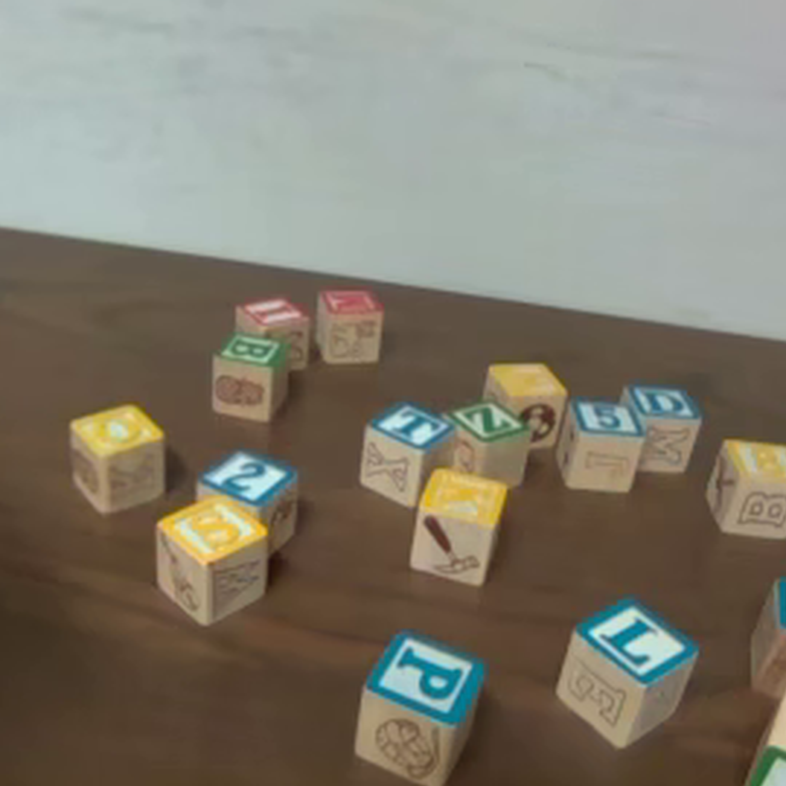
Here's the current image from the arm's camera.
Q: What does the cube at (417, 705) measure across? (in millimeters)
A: Around 33 millimeters across.
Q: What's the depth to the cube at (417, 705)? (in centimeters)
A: It's about 27.9 centimeters away.
